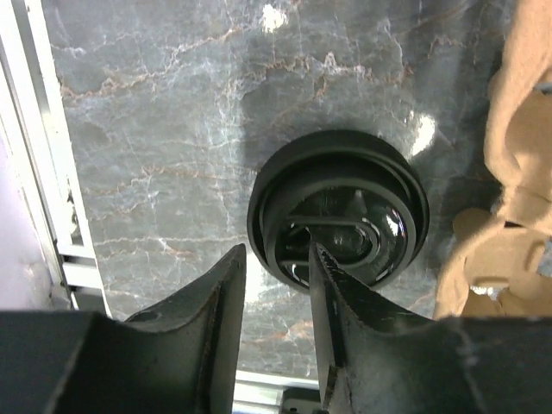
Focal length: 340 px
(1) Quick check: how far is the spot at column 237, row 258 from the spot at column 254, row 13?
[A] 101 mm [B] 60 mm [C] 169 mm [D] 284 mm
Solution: A
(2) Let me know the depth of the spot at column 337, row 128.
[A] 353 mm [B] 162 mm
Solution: B
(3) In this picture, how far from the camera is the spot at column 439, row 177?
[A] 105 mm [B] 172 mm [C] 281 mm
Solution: B
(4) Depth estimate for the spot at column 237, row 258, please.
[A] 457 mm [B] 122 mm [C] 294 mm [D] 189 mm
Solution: B
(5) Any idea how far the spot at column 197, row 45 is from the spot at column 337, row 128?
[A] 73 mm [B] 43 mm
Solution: A
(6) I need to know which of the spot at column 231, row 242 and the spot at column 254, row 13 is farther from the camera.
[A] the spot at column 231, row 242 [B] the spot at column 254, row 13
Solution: A
